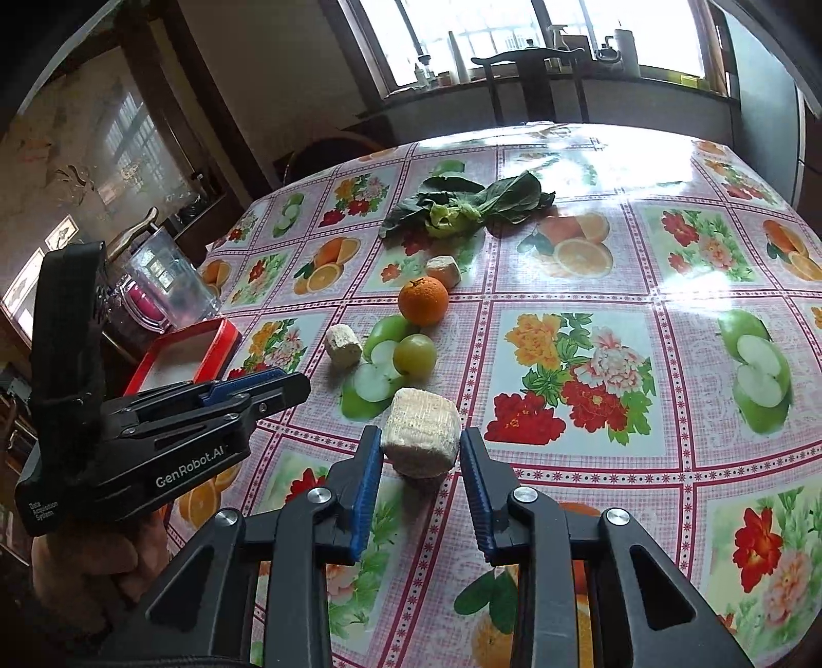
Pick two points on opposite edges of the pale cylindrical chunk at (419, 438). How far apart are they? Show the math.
Actual size ~ 3.6 cm
Endpoints: (410, 477), (431, 393)
Apparent size = sqrt((431 - 410)**2 + (477 - 393)**2) = 87 px
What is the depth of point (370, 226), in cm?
33.9
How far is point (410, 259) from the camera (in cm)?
27.9
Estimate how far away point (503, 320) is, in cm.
20.3
